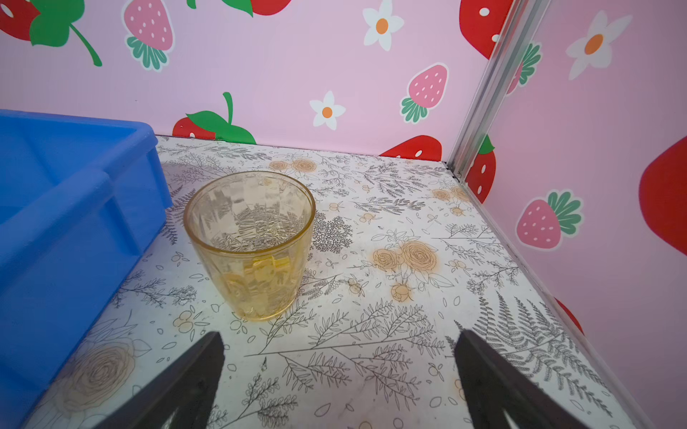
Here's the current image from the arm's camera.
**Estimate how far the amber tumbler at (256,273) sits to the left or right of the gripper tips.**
1.9 in to the left

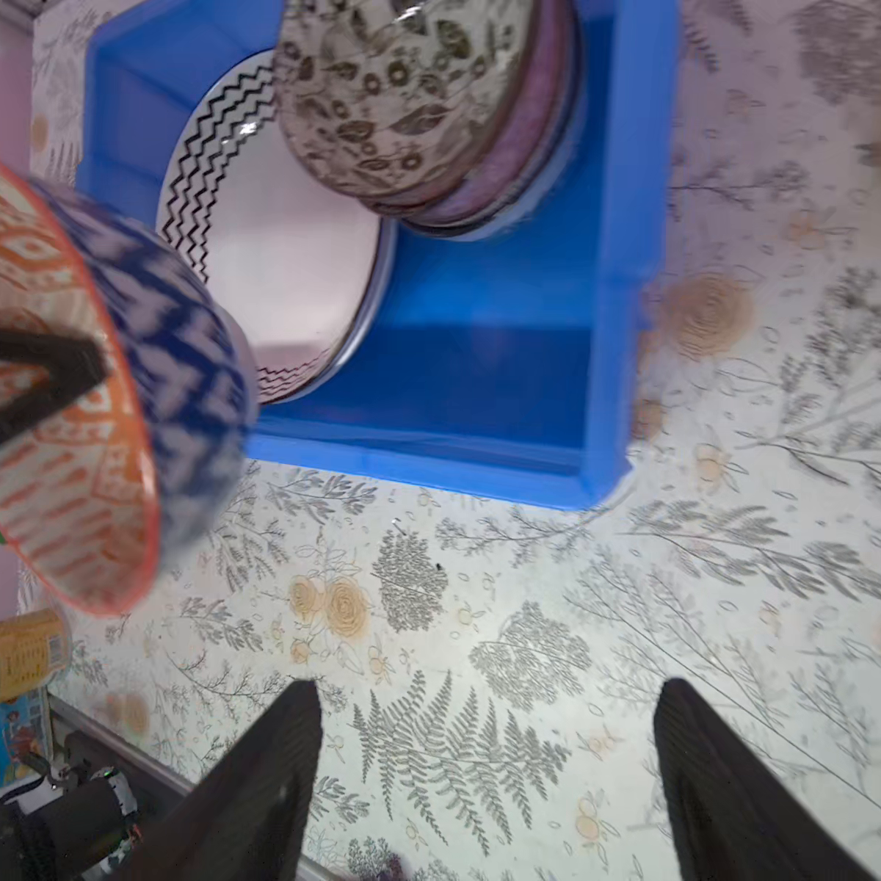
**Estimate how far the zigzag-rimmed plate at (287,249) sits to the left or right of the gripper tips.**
5.3 in to the left

